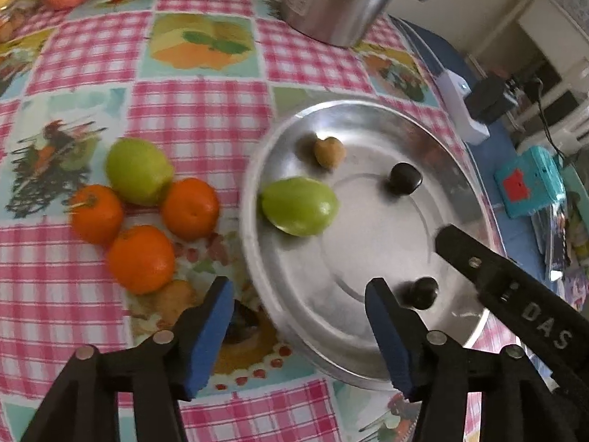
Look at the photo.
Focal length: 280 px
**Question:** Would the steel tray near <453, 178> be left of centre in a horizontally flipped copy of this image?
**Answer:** yes

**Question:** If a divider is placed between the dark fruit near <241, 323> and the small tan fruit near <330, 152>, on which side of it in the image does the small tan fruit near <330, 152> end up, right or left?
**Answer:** right

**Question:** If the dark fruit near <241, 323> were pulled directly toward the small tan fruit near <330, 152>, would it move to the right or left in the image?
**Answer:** right

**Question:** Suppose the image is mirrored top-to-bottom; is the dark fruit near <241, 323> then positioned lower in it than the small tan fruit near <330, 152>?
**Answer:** no

